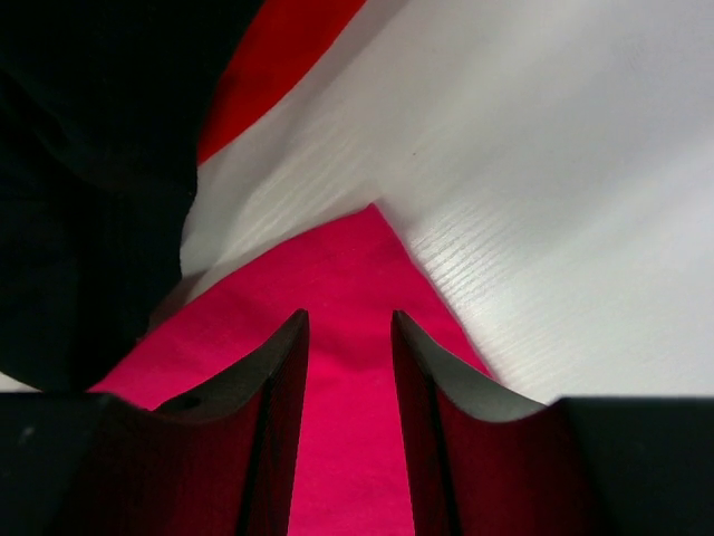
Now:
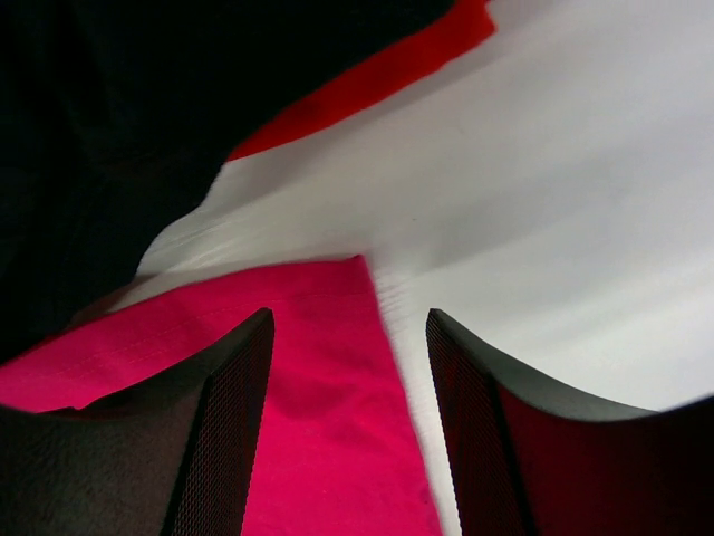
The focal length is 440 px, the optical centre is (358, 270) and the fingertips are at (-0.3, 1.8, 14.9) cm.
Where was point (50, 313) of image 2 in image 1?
[129, 319]
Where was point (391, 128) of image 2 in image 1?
[362, 72]
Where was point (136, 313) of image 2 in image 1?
[197, 306]
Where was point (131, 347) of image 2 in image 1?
[202, 336]
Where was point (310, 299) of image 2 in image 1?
[339, 257]
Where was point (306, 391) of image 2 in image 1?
[362, 344]
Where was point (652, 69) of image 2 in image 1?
out of view
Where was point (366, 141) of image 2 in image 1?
[343, 91]
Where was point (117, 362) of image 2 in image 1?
[195, 351]
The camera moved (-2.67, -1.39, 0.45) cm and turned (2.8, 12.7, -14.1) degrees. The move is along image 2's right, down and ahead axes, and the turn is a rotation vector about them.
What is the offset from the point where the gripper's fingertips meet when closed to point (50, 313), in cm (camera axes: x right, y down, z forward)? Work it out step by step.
Match in image 1: (129, 319)
Lens distortion: small
Corrected for the turn = (129, 319) rotated by (-2.8, -12.7, 14.1) degrees = (-23, 270)
Parallax in x = -23 − 50 = -73 px
Pixels from centre = -23 − 358 = -381 px
Depth = (focal length × move right − pixels from centre × move ahead) ÷ parallax = (440 × (-2.67) − (-381) × 0.45) ÷ (-73) = (-1174.8 − (-171.45)) ÷ (-73) = -1003.35 ÷ (-73) = 13.7 cm
Right of the camera = (x − centre x) × depth ÷ focal length = (50 − 358) × 13.7 ÷ 440 = -9.6 cm
Down from the camera = (y − centre y) × depth ÷ focal length = (313 − 270) × 13.7 ÷ 440 = 1.3 cm
Offset = (right, down, depth) − fingertips = (-9.6, 1.3, 13.7) − (-0.3, 1.8, 14.9) = (-9.3, -0.5, -1.2) cm
Would closing now pinch that exact spot? no
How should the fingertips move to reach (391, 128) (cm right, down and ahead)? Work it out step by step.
Match in image 1: (362, 72)
Lens distortion: small
Corrected for the turn = (362, 72) rotated by (-2.8, -12.7, 14.1) degrees = (311, 90)
Parallax in x = 311 − 391 = -80 px
Pixels from centre = 311 − 358 = -47 px
Depth = (focal length × move right − pixels from centre × move ahead) ÷ parallax = (440 × (-2.67) − (-47) × 0.45) ÷ (-80) = (-1174.8 − (-21.15)) ÷ (-80) = -1153.65 ÷ (-80) = 14.4 cm
Right of the camera = (x − centre x) × depth ÷ focal length = (391 − 358) × 14.4 ÷ 440 = 1.1 cm
Down from the camera = (y − centre y) × depth ÷ focal length = (128 − 270) × 14.4 ÷ 440 = -4.6 cm
Offset = (right, down, depth) − fingertips = (1.1, -4.6, 14.4) − (-0.3, 1.8, 14.9) = (1.4, -6.4, -0.5) cm
Would closing now pinch that exact spot? no
